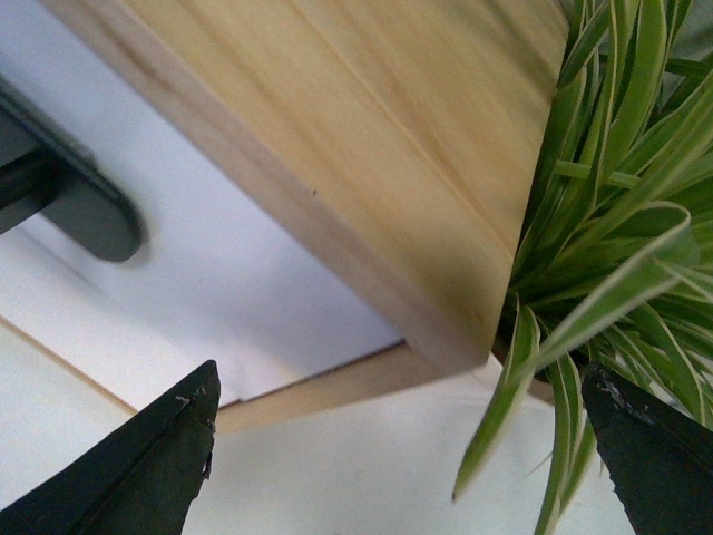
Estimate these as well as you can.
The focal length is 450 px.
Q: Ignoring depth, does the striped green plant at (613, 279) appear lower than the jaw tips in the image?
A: No.
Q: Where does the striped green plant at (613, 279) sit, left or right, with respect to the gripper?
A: Right.
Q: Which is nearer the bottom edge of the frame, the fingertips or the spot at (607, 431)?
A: The spot at (607, 431).
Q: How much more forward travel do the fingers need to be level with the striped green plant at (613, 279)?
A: 1.7 cm.
